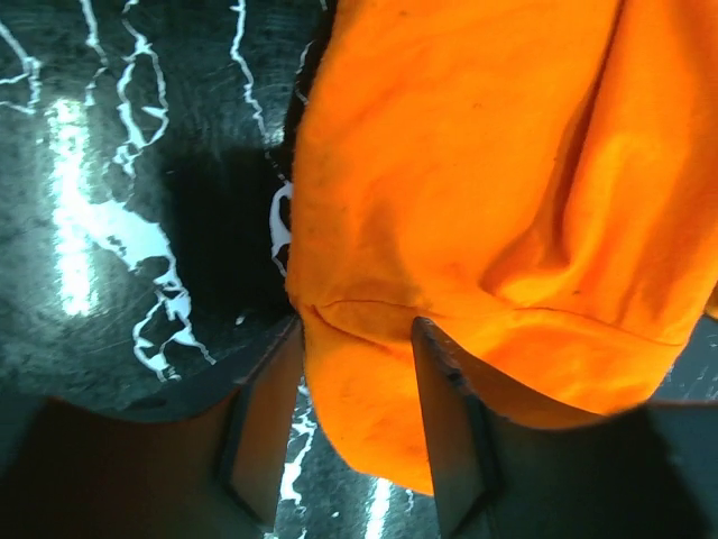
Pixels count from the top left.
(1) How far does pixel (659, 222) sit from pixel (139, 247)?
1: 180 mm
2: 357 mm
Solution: 1
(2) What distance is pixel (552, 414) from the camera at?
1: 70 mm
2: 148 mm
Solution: 1
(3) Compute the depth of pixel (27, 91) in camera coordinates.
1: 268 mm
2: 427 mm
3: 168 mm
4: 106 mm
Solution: 4
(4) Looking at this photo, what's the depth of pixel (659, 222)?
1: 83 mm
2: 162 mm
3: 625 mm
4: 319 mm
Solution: 2
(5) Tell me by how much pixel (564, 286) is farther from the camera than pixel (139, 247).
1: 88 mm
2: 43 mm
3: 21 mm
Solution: 2
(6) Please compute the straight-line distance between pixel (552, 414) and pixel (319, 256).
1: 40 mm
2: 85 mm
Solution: 2
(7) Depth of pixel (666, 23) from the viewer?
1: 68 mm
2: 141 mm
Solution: 2
